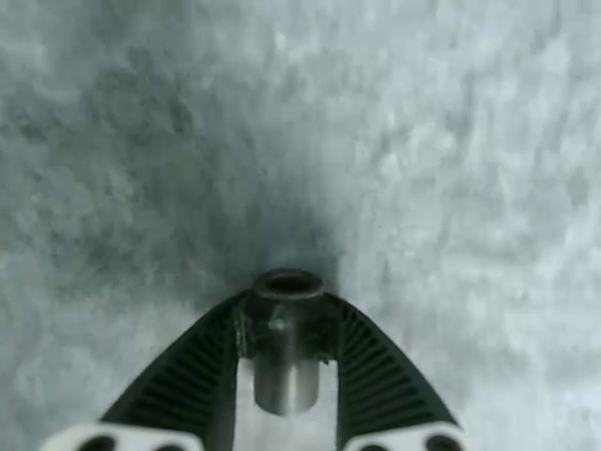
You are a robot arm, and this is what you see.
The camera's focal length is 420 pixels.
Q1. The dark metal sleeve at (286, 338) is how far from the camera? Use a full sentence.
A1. The distance from the camera to the dark metal sleeve at (286, 338) is 98 mm.

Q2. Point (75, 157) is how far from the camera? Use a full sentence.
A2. The distance from the camera to point (75, 157) is 112 mm.

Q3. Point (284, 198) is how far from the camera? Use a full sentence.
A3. The distance from the camera to point (284, 198) is 111 mm.

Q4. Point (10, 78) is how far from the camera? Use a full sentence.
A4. The distance from the camera to point (10, 78) is 109 mm.

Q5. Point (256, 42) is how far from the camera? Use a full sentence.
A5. The distance from the camera to point (256, 42) is 104 mm.

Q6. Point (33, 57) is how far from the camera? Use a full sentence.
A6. The distance from the camera to point (33, 57) is 108 mm.

